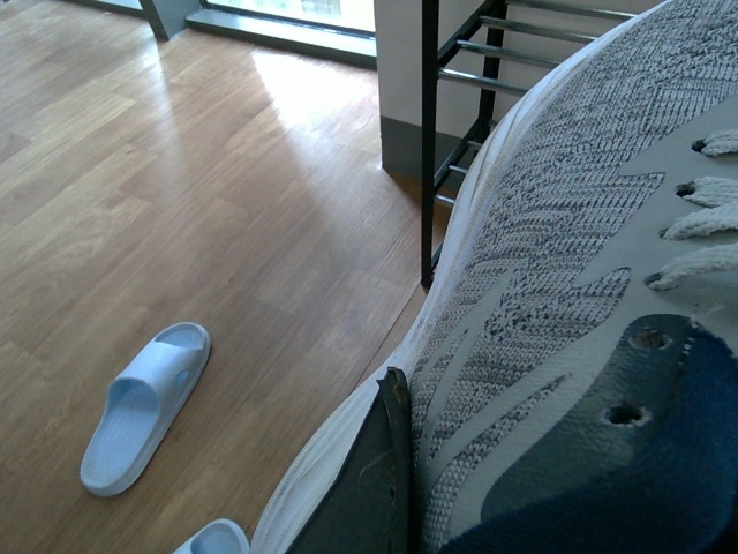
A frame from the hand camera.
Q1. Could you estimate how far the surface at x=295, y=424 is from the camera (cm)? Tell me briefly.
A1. The camera is separated from the surface at x=295, y=424 by 61.5 cm.

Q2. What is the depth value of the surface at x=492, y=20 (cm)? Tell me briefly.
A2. The surface at x=492, y=20 sits 45.0 cm from the camera.

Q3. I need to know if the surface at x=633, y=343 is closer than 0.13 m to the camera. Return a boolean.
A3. true

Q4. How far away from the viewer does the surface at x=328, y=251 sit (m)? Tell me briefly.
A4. The estimated depth of the surface at x=328, y=251 from the camera is 0.813 m.

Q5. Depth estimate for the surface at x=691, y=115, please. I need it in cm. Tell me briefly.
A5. In this image, the depth of the surface at x=691, y=115 is roughly 9.7 cm.

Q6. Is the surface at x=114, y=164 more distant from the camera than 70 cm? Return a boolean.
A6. true

